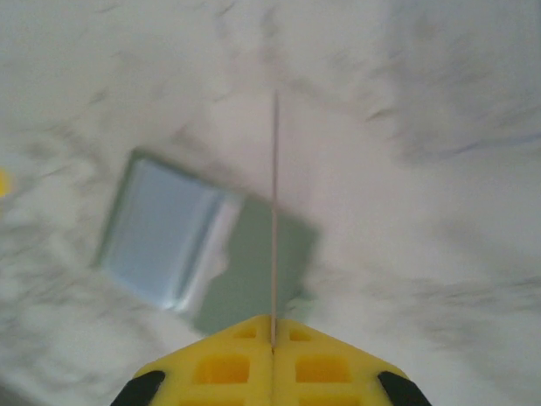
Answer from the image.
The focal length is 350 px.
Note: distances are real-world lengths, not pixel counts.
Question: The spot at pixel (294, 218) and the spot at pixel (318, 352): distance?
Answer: 165 mm.

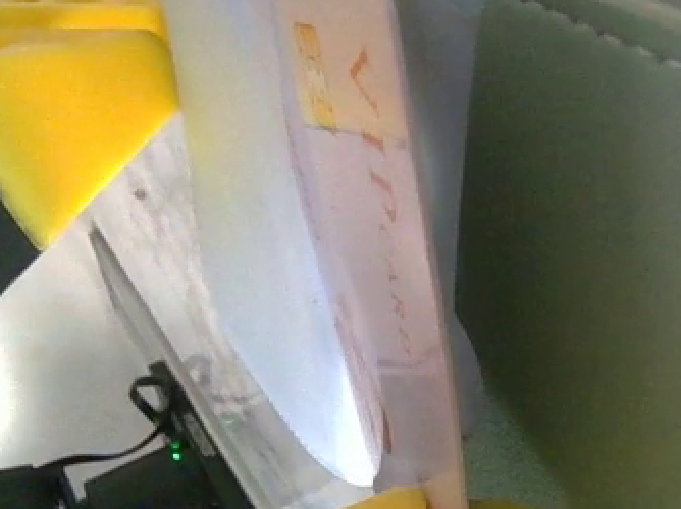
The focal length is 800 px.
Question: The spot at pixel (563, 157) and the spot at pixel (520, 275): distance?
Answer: 17 mm.

